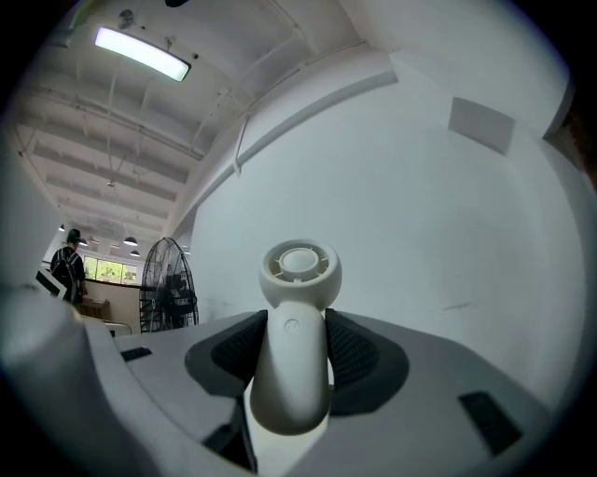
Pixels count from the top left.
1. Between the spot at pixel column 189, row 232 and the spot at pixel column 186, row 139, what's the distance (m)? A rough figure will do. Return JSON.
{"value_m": 1.6}
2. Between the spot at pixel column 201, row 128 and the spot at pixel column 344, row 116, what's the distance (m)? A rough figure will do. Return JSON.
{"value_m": 2.1}
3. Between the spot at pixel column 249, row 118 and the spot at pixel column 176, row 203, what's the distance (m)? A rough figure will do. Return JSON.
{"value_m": 3.3}
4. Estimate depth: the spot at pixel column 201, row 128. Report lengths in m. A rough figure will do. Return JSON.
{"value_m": 1.5}
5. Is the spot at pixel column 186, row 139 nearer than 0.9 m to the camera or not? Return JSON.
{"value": false}
